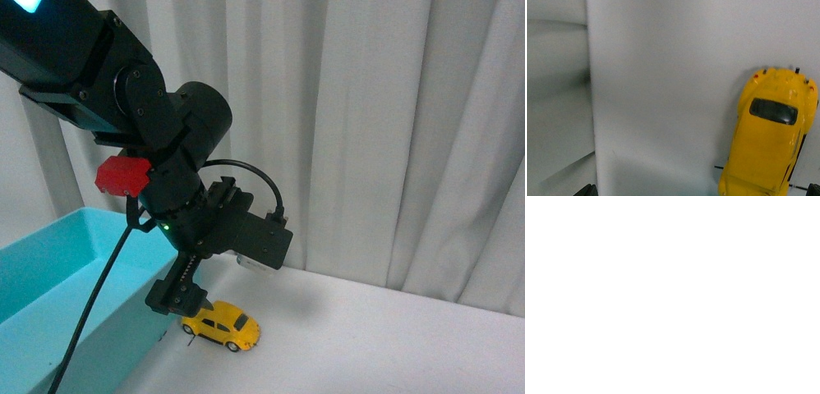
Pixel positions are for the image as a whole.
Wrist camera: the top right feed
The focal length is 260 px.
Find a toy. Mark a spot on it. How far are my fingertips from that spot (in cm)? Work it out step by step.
Where the fingertips would meet: pixel (696, 186), depth ≈ 10.2 cm
Toy: pixel (769, 139), depth ≈ 15.4 cm
Ahead = object depth − fingertip depth = 15.4 − 10.2 = 5.2 cm
Right of the fingertips ≈ 4.7 cm
Down from the fingertips ≈ -1.6 cm
Total distance = √(ahead² + right² + down²) = √(5.2² + 4.7² + (-1.6)²) = 7.2 cm
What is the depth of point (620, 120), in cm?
25.2
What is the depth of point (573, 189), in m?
0.262
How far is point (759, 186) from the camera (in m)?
0.171
